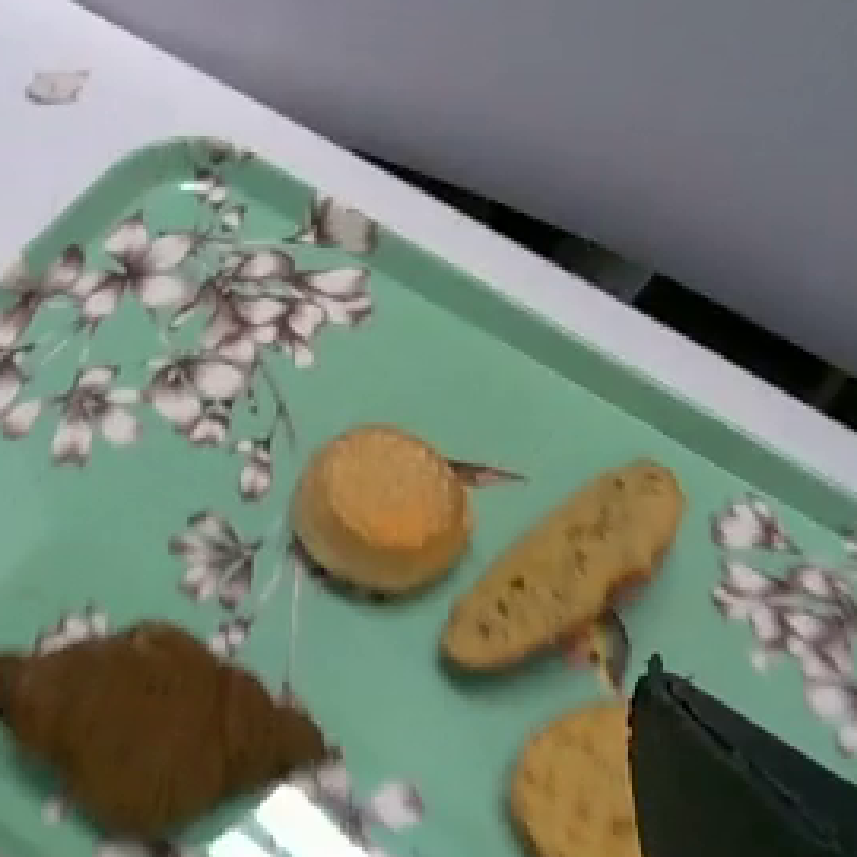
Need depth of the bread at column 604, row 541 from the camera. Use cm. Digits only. 46
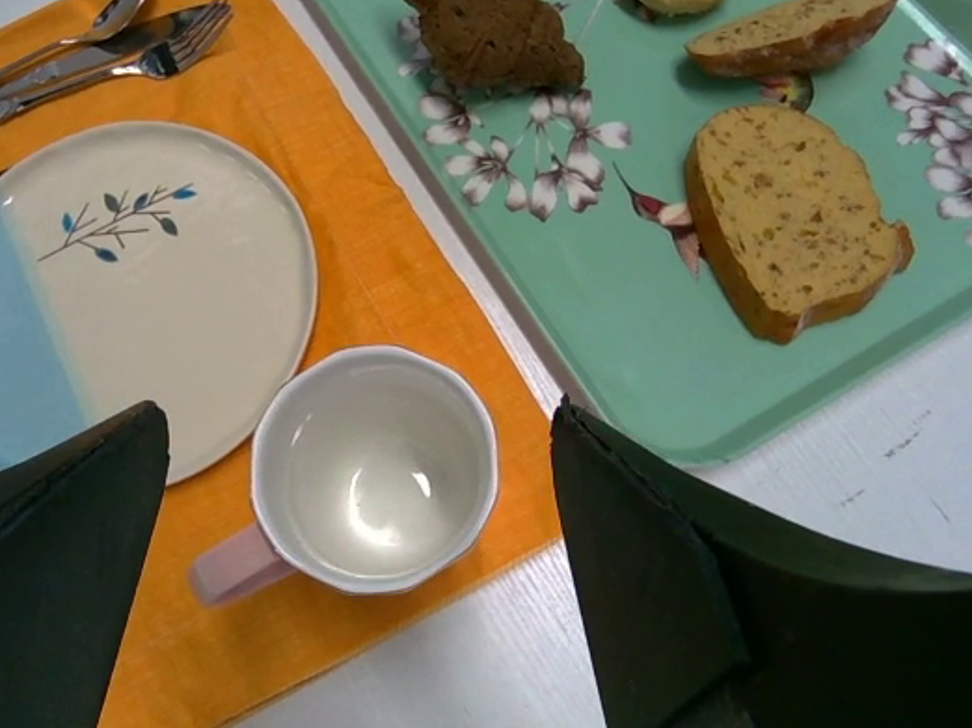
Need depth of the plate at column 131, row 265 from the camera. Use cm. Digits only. 39
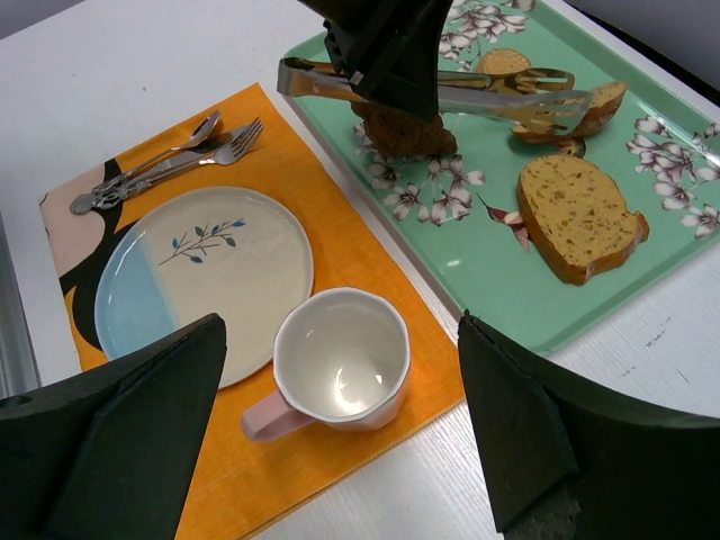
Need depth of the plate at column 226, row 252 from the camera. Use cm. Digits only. 42
